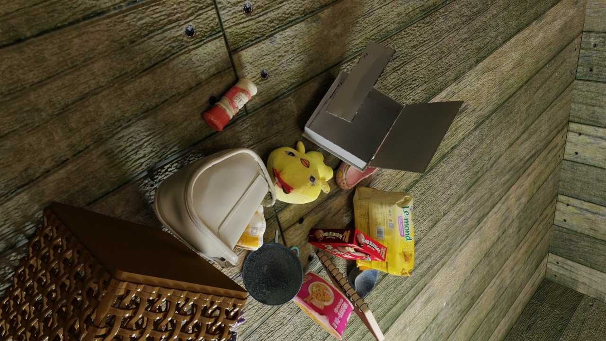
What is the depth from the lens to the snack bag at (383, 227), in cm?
114.2
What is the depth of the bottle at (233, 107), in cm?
78.8
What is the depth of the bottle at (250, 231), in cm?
89.2
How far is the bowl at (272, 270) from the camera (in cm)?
96.4
